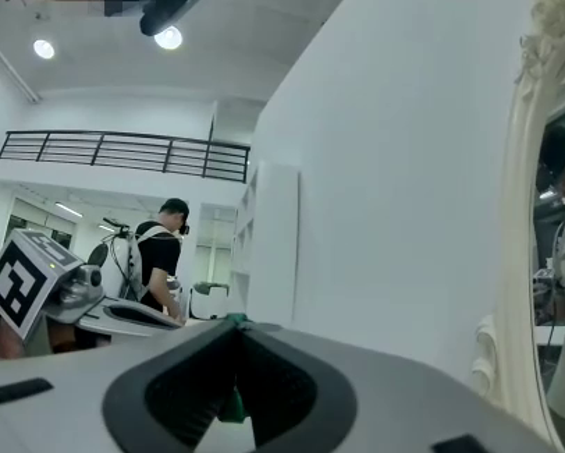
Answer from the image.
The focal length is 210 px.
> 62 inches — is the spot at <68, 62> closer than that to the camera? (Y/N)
N
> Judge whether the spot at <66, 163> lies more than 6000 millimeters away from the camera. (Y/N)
N
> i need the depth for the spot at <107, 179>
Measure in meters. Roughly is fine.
About 2.76 meters
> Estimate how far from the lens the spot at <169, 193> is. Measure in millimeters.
About 3067 millimeters
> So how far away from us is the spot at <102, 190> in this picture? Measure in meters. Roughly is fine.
About 2.69 meters
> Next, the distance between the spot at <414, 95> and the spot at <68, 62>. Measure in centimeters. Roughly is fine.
About 613 centimeters
